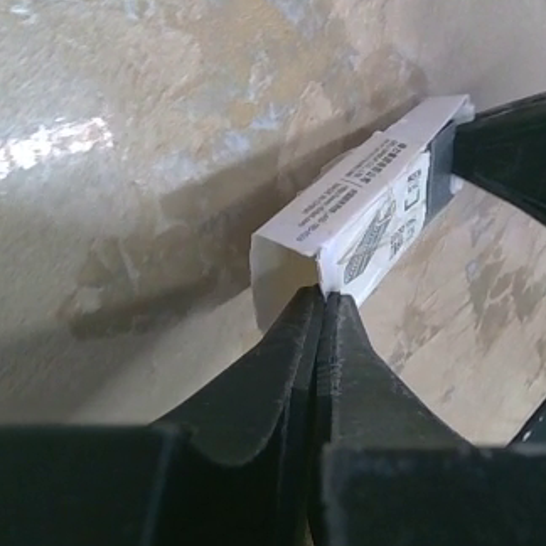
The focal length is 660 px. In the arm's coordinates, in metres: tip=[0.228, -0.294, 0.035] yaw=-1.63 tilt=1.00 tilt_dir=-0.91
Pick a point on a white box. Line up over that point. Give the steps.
White box: pixel (356, 219)
Where the gripper would land: (246, 278)
Offset right in the picture ≈ 0.006 m
Offset up in the picture ≈ 0.020 m
Picture right, in the arm's axes = (cos(yaw), sin(yaw)) = (cos(-1.63), sin(-1.63)) = (-0.059, -0.998)
Picture up, in the arm's axes = (-sin(yaw), cos(yaw)) = (0.998, -0.059)
Move = offset right × picture right + offset up × picture up = 0.006 × (-0.059, -0.998) + 0.020 × (0.998, -0.059) = (0.020, -0.007) m
New position = tip + move = (0.228, -0.294) + (0.020, -0.007) = (0.248, -0.301) m
Length of the move = √(0.020² + (-0.007)²) = 0.021 m
Already lined up (within 0.02 m)? 0.021 ≥ 0.02, so no
